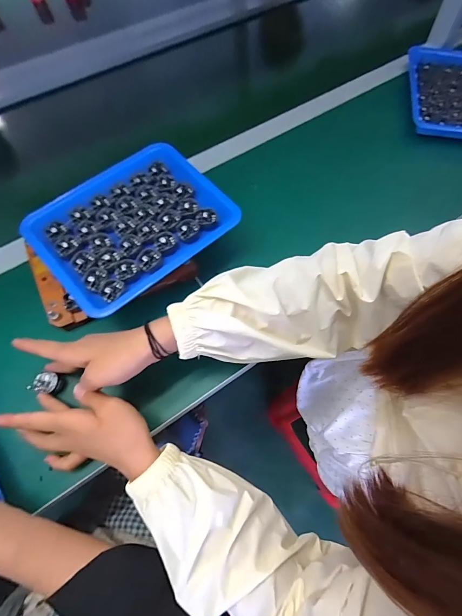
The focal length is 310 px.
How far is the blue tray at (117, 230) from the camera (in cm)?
39.6
